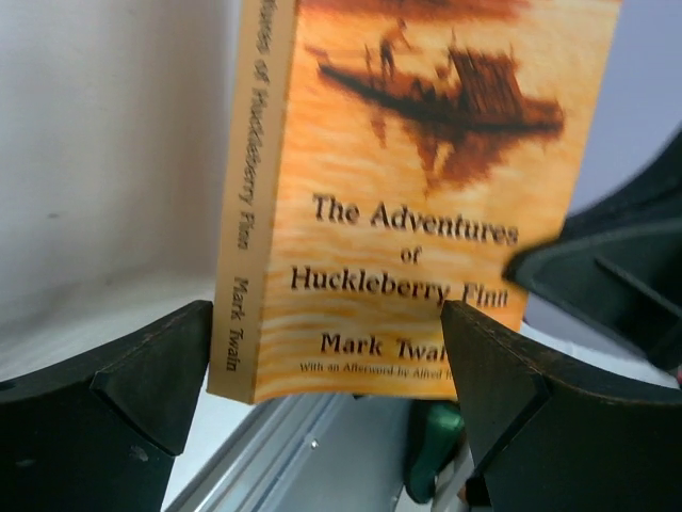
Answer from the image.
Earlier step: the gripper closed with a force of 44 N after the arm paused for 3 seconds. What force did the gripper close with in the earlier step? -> The gripper closed with a force of 44 N.
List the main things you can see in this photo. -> A book, dark gripper fingers, a pale wall or panel, a metal-looking rail and a dark green object are in view.
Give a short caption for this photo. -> Gripper holding a Mark Twain novel
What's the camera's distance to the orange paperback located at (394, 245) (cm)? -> The depth is 14.2cm.
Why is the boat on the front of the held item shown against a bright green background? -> It isn't green; the boat is shown against an orange and yellow background.
